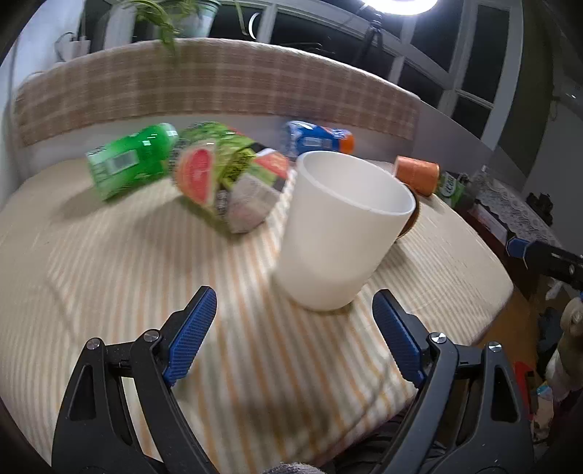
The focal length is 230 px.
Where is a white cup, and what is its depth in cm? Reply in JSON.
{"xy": [349, 209], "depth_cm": 10.1}
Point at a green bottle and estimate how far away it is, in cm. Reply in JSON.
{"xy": [134, 160], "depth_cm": 20.2}
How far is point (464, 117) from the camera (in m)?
1.38
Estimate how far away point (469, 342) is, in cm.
15.4
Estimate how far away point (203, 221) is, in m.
0.21
